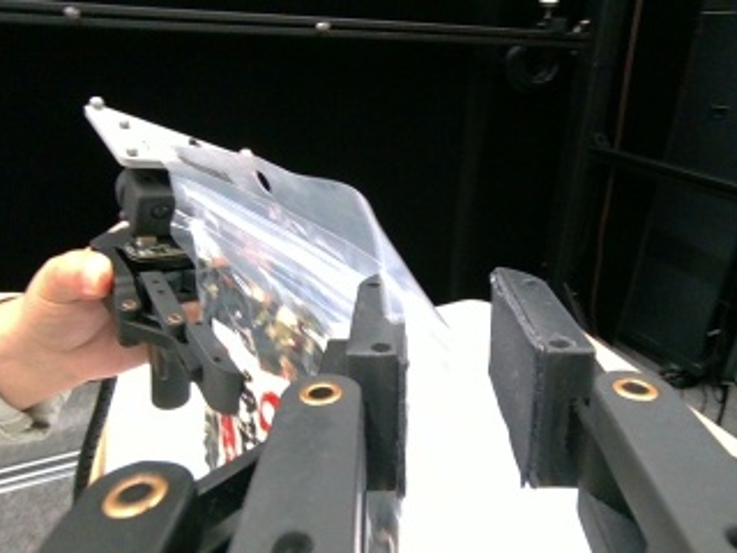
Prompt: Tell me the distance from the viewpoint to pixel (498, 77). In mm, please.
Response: 1383

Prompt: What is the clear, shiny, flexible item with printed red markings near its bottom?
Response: A plastic bag

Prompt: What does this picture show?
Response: A black gripper's open jaws are in the foreground over a white surface, while a hand at the left holds another black device beside a clear plastic bag, against a dark background.

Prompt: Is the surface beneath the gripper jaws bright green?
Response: No, the surface is white.

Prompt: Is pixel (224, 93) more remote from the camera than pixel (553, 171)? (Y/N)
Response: N

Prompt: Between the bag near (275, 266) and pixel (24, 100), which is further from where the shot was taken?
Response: pixel (24, 100)

